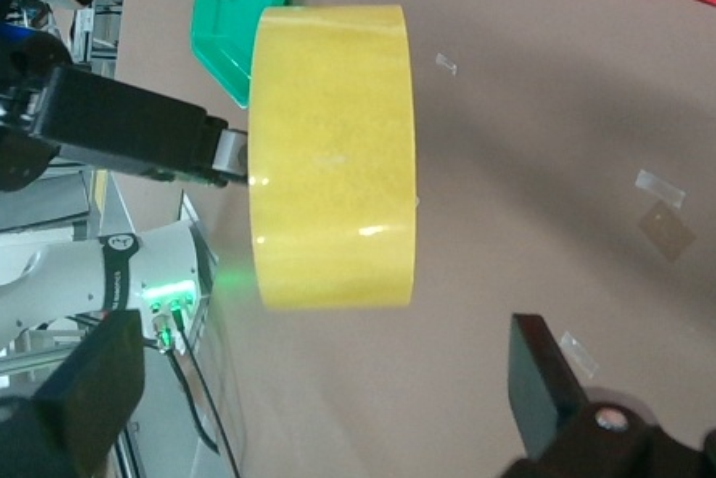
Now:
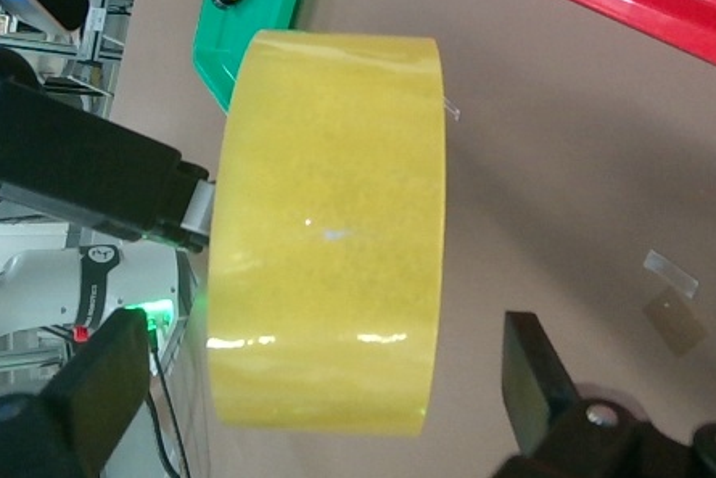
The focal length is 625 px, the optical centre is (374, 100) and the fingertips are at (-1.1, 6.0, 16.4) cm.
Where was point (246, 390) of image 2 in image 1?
[283, 279]
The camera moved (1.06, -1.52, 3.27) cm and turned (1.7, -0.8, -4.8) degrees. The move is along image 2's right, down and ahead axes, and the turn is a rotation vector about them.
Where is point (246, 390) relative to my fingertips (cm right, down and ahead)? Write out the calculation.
Match in image 1: (283, 279)
Lens distortion: small
Without the rotation = (283, 279) rotated by (-1.7, 0.8, 4.8) degrees = (276, 291)
Disparity in y = 291 - 390 = -99 px
Pixels from centre = 291 - 100 = 191 px
Depth = (focal length × move down - pixels from centre × move ahead) / disparity = (625 × (-1.52) - 191 × 3.27) / (-99) = (-950 - 624.57) / (-99) = -1574.57 / (-99) = 15.9 cm
Right of the camera = (x - centre x) × depth / focal length = (246 - 374) × 15.9 / 625 = -3.3 cm
Down from the camera = (y - centre y) × depth / focal length = (390 - 100) × 15.9 / 625 = 7.4 cm
Offset = (right, down, depth) - fingertips = (-3.3, 7.4, 15.9) - (-1.1, 6.0, 16.4) = (-2.2, 1.4, -0.5) cm
Would closing now pinch that exact spot? maybe
